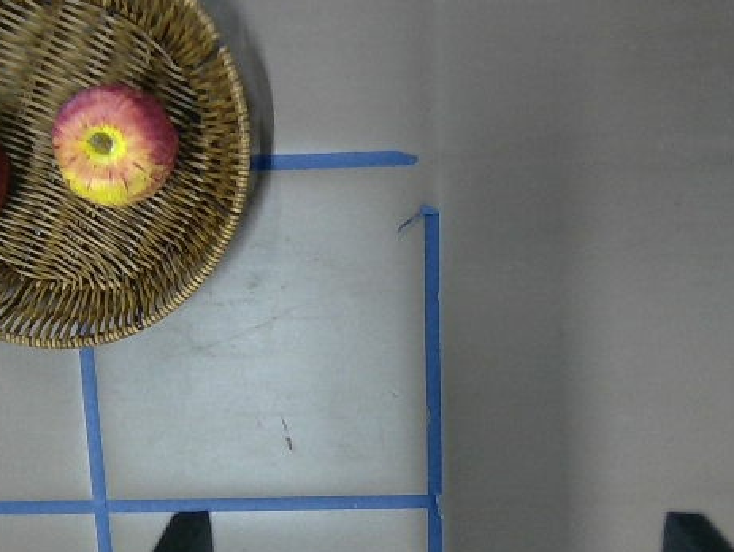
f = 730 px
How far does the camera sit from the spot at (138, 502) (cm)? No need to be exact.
About 51 cm.
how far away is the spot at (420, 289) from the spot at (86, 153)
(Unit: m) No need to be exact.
About 0.22 m.
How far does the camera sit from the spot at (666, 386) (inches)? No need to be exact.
About 20 in.
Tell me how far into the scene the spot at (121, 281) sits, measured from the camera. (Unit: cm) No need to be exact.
About 49 cm.
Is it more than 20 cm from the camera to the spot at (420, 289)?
Yep.
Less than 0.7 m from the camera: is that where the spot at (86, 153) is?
Yep.
